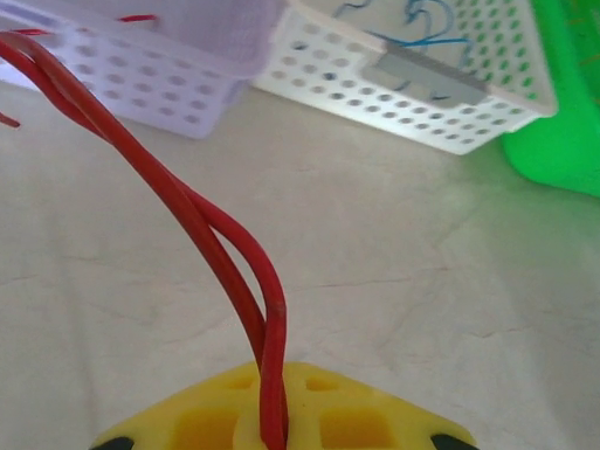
### Report the depth value at the white basket at 412,95. [inches]
Around 12.2 in

### camera to the spot at 77,331 distance pls
[inches]
Around 8.5 in

### Depth estimate for the purple basket at 131,66, please. [inches]
Around 8.6 in

